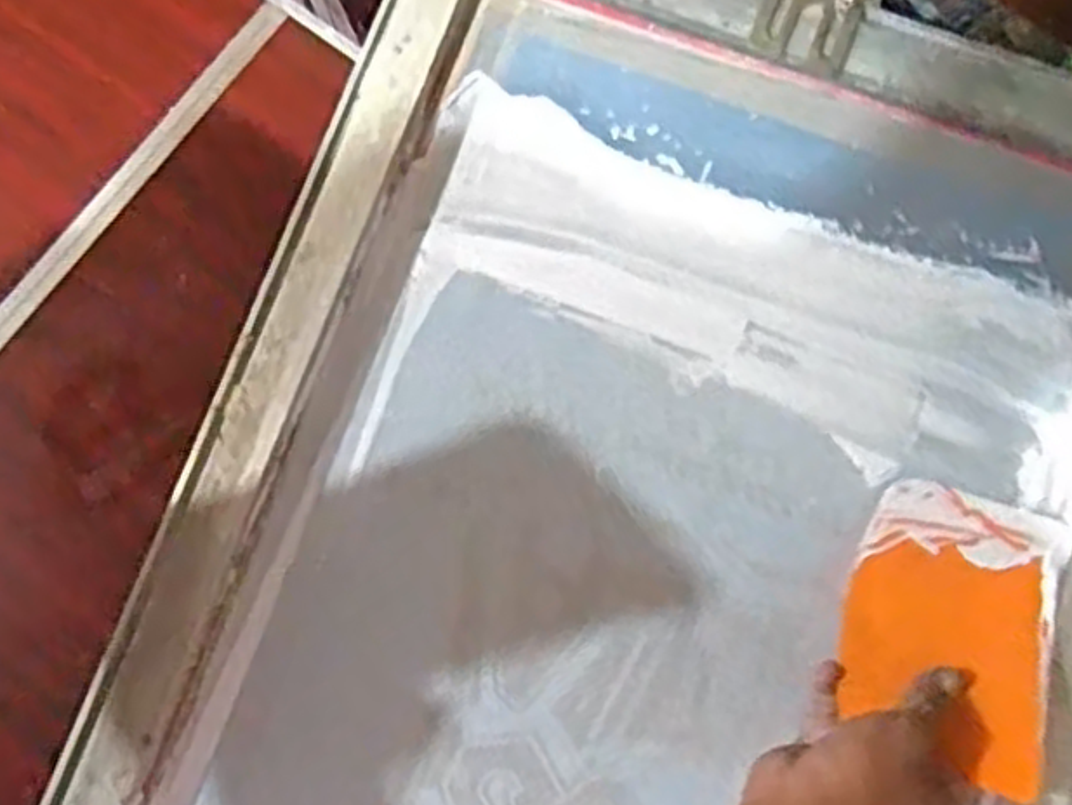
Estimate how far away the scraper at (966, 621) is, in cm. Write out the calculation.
Edges: (976, 497), (978, 791)
Actual size ≈ 14.6 cm
Apparent size = sqrt((978 - 976)^2 + (791 - 497)^2) = 294 px
Focal length ≈ 1110 px
Distance = focal length * actual size / apparent size = 1110 * 14.6 / 294 = 55.1 cm
